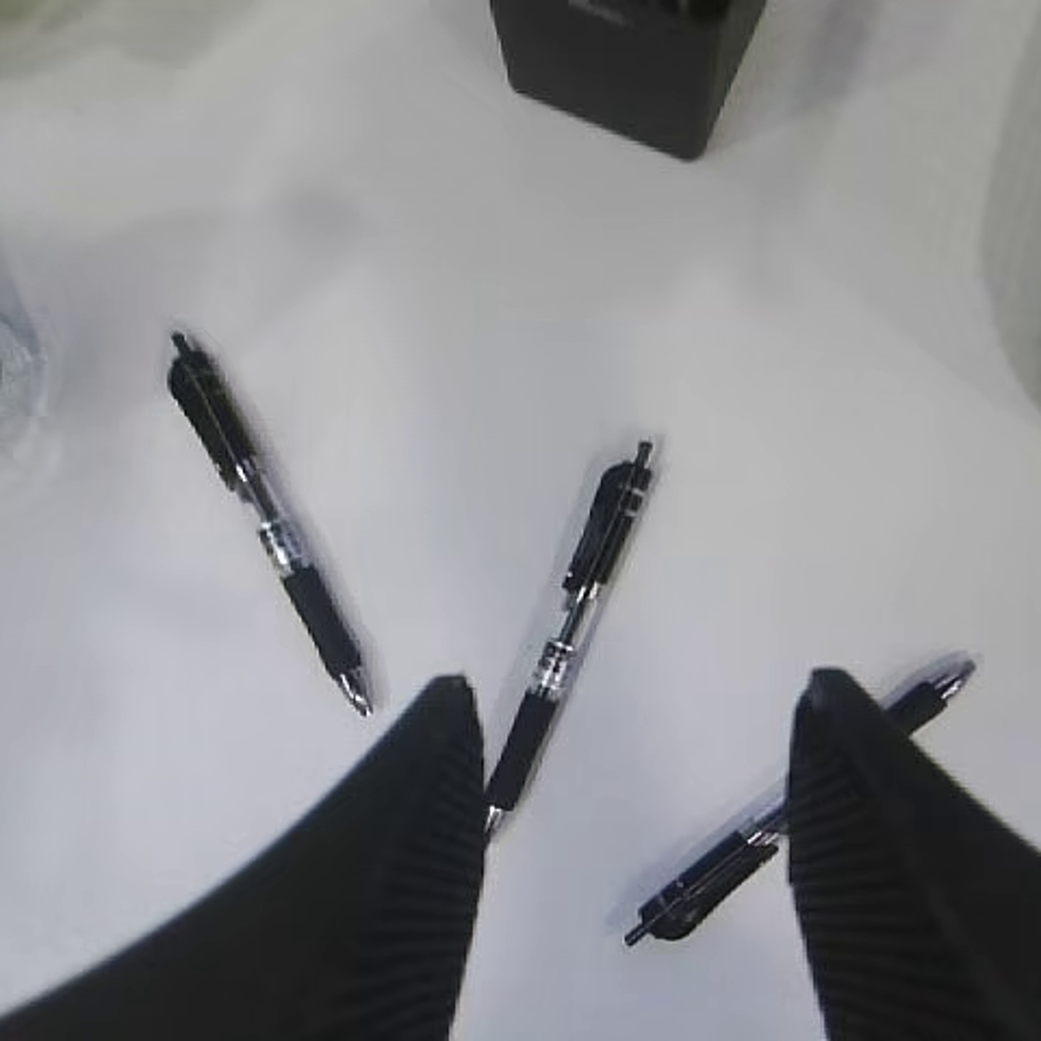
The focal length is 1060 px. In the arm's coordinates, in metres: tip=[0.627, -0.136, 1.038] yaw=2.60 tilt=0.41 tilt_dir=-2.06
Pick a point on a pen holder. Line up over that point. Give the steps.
Pen holder: pixel (634, 53)
Going straight down, the gripper lands at: (634, 539)
Error right in the image ≈ 0.001 m
Error up in the image ≈ 0.148 m
Image right, in the arm's axes = (cos(yaw), sin(yaw)) = (cos(2.60), sin(2.60)) = (-0.857, 0.516)
Image up, in the arm's axes = (-sin(yaw), cos(yaw)) = (-0.516, -0.857)
Move = error right · image right + error up · image up = 0.001 · (-0.857, 0.516) + 0.148 · (-0.516, -0.857) = (-0.077, -0.126) m
New position = tip + move = (0.627, -0.136) + (-0.077, -0.126) = (0.550, -0.262) m
Length of the move = √((-0.077)² + (-0.126)²) = 0.148 m
Lined up already (within 0.02 m)? 0.148 ≥ 0.02, so no
